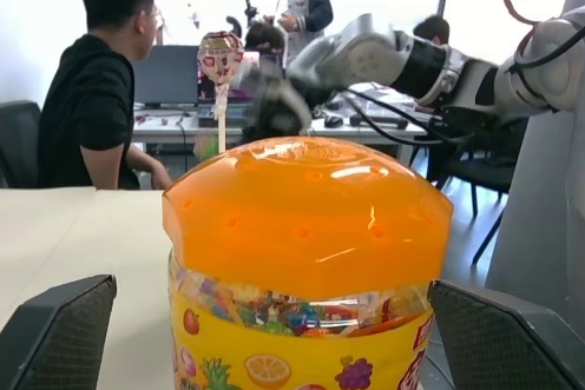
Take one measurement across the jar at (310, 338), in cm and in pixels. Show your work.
True size ≈ 11.5 cm
Opposite edges: (172, 338), (428, 338)
Apparent size = 428 − 172 = 256 px
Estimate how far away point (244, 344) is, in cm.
18.5
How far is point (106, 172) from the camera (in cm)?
102.3
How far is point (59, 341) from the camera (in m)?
0.072
